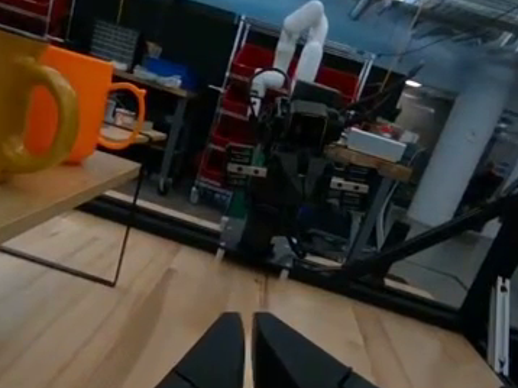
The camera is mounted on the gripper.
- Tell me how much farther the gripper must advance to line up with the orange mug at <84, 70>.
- Approx. 308mm
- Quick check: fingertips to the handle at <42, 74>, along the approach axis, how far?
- Approx. 199mm
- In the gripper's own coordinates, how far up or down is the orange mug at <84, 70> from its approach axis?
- Up: 69mm
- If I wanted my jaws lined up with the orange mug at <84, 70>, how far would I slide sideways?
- Left: 113mm
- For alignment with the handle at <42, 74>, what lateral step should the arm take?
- Left: 111mm
